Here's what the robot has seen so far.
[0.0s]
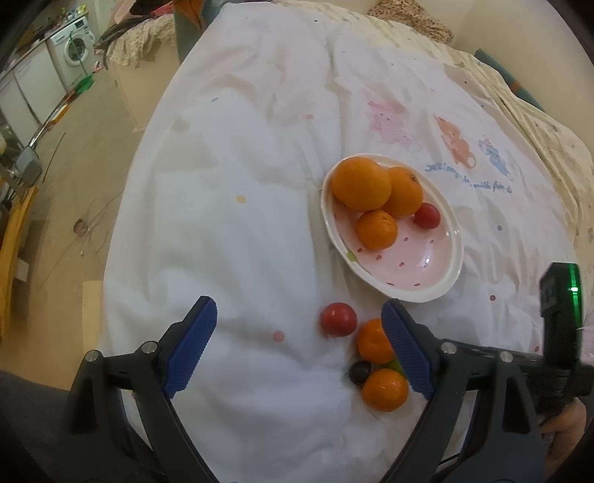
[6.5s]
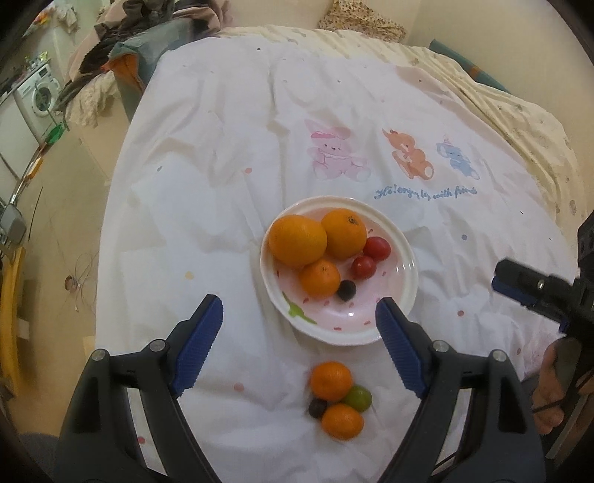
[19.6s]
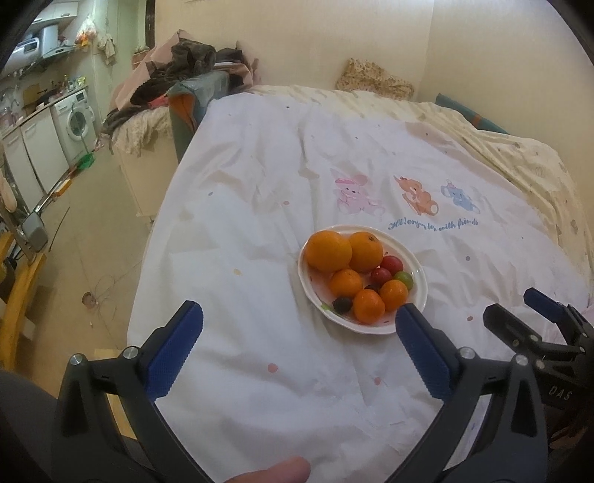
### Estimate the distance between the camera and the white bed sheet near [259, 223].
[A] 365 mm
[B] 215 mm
[A] 365 mm

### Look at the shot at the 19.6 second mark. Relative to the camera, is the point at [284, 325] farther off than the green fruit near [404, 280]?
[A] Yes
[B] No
[B] No

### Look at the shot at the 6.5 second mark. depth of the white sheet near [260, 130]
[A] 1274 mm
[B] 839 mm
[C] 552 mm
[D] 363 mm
[D] 363 mm

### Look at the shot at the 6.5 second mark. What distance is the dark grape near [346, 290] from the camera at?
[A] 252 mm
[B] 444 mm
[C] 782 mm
[A] 252 mm

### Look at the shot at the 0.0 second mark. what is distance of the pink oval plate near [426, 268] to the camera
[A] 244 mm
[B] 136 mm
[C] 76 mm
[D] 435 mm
[A] 244 mm

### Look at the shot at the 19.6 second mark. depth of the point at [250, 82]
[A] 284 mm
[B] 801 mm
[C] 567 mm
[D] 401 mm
[B] 801 mm

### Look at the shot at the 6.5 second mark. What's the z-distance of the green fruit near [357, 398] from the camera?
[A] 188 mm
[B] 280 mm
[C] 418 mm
[A] 188 mm

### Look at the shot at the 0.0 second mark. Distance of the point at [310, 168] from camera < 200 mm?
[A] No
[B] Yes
[A] No

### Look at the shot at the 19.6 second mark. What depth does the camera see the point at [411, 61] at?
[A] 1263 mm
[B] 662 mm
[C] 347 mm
[A] 1263 mm

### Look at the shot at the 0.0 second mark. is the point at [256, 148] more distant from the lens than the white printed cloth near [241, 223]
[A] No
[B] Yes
[B] Yes

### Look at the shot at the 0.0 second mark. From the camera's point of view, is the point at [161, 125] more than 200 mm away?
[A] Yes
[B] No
[A] Yes

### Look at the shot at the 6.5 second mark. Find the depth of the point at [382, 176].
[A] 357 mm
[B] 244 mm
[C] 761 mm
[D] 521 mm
[A] 357 mm

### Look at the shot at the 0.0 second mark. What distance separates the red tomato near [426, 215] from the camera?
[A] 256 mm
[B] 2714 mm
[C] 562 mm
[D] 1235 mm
[A] 256 mm

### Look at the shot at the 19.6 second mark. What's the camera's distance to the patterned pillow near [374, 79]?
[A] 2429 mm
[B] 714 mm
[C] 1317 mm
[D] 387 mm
[C] 1317 mm

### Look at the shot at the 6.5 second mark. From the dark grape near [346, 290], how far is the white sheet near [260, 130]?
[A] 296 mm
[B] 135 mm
[A] 296 mm

